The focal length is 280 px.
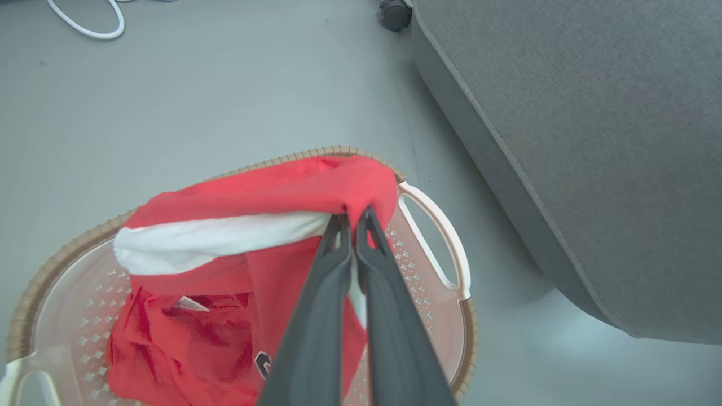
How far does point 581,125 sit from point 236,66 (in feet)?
1.52

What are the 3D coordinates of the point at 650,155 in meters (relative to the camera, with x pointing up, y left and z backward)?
(0.034, -0.256, -0.233)

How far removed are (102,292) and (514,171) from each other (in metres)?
0.44

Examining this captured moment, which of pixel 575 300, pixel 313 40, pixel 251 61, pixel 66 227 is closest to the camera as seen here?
pixel 66 227

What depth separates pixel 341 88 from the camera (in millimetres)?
473

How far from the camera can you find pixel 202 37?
42.4 centimetres

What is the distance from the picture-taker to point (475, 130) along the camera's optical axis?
38.8 cm

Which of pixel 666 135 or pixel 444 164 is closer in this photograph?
pixel 666 135

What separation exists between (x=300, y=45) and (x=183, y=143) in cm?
26.0

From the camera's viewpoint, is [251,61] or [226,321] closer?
[226,321]

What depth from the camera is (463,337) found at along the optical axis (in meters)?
0.22

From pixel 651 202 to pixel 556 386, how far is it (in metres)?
0.33

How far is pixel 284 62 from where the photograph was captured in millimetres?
456

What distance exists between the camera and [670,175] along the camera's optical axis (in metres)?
0.23

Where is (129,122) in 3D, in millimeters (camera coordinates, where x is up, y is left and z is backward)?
(94, 306, -351)

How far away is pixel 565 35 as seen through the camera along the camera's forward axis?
0.26 meters

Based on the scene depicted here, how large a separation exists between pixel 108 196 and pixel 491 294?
535 millimetres

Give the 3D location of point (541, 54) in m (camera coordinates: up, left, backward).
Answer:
(0.144, -0.186, -0.278)

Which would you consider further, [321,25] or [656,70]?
[321,25]

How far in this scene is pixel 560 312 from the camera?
443 mm

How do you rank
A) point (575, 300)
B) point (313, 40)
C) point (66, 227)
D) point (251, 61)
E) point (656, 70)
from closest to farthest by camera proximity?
point (656, 70) → point (66, 227) → point (575, 300) → point (251, 61) → point (313, 40)

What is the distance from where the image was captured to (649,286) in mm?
263

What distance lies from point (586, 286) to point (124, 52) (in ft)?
2.26
